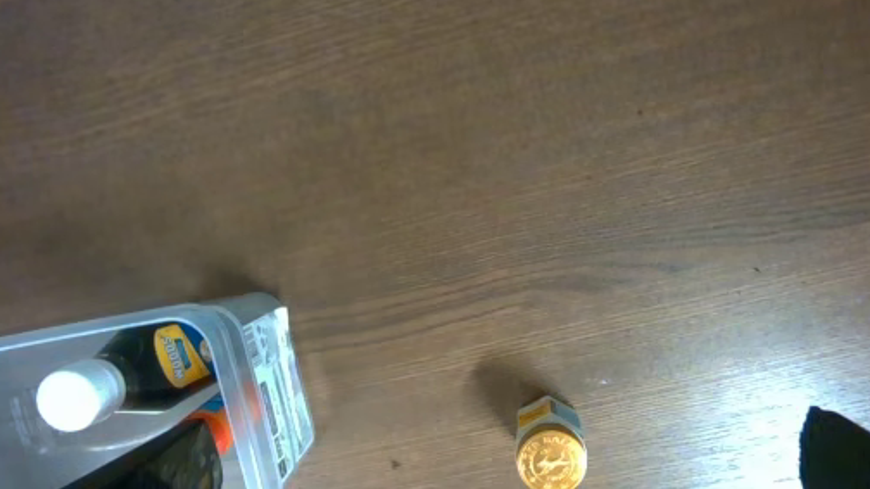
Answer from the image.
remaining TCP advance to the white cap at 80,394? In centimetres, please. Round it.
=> roughly 13 centimetres
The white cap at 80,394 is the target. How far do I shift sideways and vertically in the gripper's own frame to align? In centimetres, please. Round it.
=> left: 19 centimetres, then down: 10 centimetres
